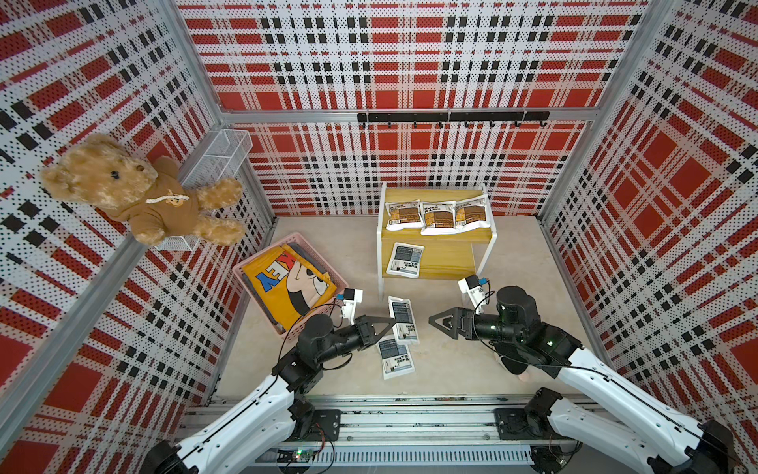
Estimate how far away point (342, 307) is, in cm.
69.8
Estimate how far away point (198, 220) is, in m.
0.620
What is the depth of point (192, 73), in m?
0.798
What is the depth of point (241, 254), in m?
1.064
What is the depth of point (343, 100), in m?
0.900
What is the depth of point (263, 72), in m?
0.832
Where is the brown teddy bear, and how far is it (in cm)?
(96, 170), 48.9 cm
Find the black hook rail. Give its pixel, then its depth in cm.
(439, 117), 91.4 cm
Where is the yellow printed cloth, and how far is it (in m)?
(291, 285), 0.949 m
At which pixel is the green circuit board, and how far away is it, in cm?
(301, 456), 70.2 cm
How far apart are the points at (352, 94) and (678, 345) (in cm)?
108.2
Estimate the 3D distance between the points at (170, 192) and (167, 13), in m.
0.478
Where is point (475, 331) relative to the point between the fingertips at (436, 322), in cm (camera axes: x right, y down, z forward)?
7.4, 0.0, -7.6
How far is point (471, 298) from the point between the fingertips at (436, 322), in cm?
11.0
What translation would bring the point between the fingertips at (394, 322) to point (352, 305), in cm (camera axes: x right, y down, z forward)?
-10.0, -4.6, -2.3
